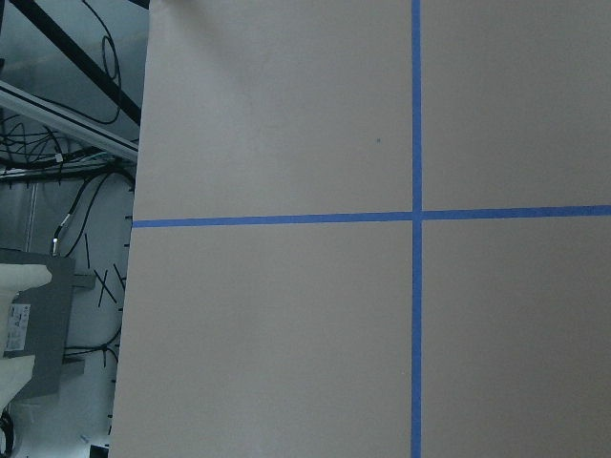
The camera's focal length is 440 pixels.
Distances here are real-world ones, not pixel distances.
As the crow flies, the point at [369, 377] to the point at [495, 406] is 12.8cm.
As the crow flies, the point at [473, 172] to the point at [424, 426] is 27.4cm.
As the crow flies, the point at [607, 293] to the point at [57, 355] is 152.5cm.
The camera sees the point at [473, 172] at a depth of 47.8cm.
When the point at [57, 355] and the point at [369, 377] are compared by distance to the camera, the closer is the point at [369, 377].
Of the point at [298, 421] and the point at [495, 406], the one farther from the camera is the point at [298, 421].
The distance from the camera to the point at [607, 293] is 41.7cm.
